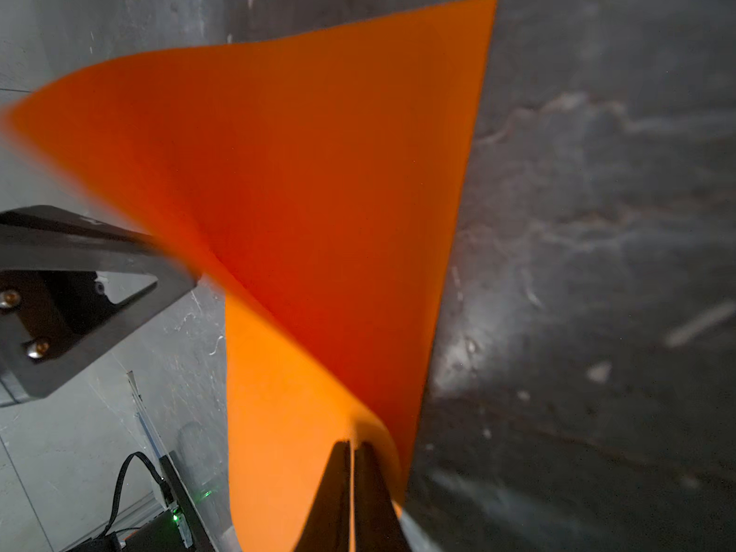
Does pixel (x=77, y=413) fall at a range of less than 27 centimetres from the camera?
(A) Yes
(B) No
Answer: B
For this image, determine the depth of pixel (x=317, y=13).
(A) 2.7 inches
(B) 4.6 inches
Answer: A
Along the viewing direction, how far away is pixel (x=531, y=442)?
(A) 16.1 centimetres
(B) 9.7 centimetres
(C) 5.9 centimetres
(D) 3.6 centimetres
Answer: C
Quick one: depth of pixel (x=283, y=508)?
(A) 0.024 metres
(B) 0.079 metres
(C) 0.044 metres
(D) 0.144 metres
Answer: D
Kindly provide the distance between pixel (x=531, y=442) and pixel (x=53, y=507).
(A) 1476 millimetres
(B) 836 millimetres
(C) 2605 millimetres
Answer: B
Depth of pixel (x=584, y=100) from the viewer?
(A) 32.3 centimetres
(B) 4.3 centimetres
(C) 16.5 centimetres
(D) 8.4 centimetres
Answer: B
